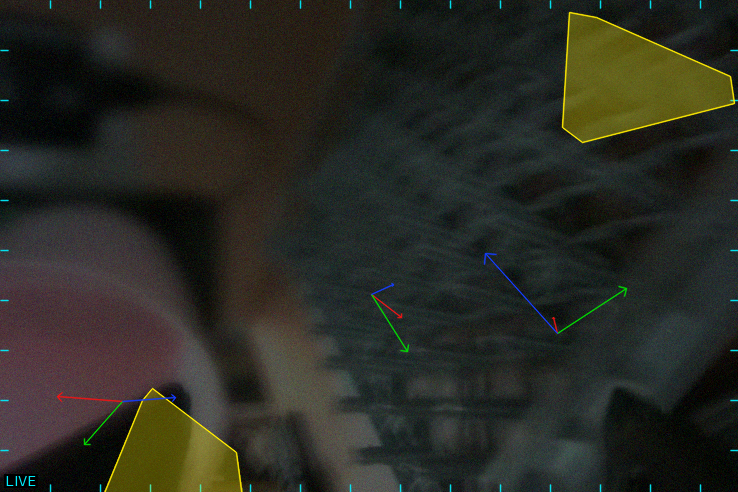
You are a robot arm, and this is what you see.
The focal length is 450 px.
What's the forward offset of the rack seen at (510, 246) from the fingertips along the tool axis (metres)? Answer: Approx. 0.259 meters.
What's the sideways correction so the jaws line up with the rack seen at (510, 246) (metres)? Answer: 0.093 meters right, roughly.
